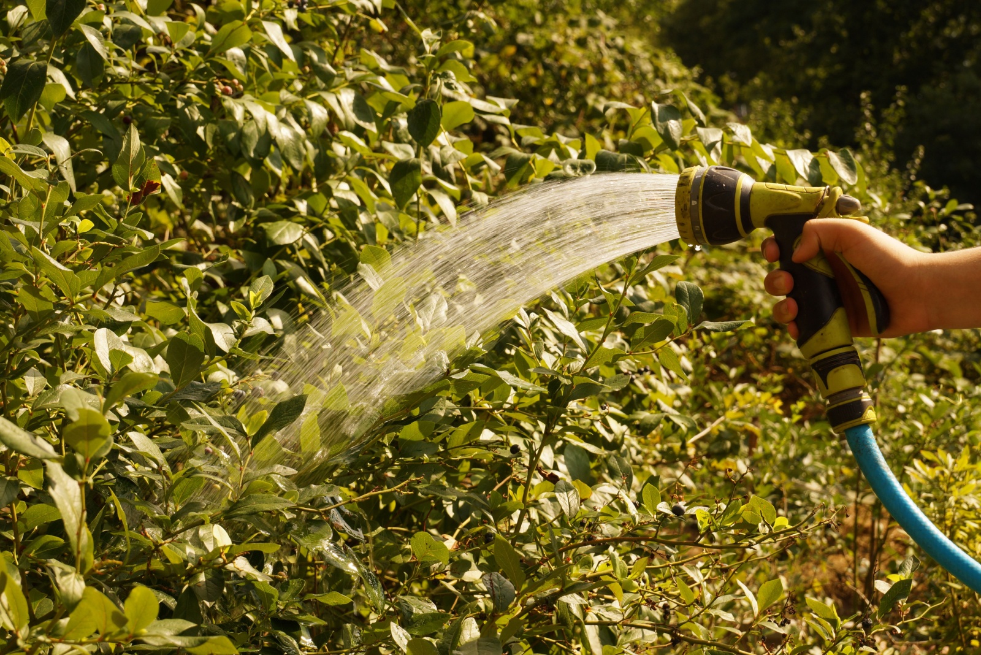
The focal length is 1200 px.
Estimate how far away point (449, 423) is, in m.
0.838
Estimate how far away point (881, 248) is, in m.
0.884
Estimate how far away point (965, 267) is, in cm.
88.2
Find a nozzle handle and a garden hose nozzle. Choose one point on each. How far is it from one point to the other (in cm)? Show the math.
Nozzle handle: at (823, 329), depth ≈ 88.5 cm
Garden hose nozzle: at (814, 279), depth ≈ 89.5 cm
Difference in the image plane ≈ 3.7 cm
Depth difference = 89.5 − 88.5 = 1.0 cm
Total distance = √(difference in the image plane² + depth difference²) = √(3.7² + 1.0²) = 3.8 cm
